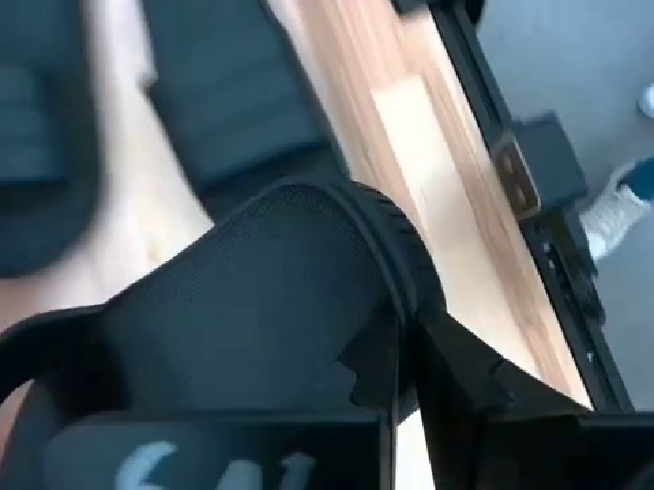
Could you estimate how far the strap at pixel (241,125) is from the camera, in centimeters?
25.1 centimeters
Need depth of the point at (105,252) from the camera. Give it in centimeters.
32.3 centimeters
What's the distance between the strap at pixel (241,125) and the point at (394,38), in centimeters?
12.5 centimeters
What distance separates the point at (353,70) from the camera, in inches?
11.7 inches
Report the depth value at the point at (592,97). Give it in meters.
1.008 meters
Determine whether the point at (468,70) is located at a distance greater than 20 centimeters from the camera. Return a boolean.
true
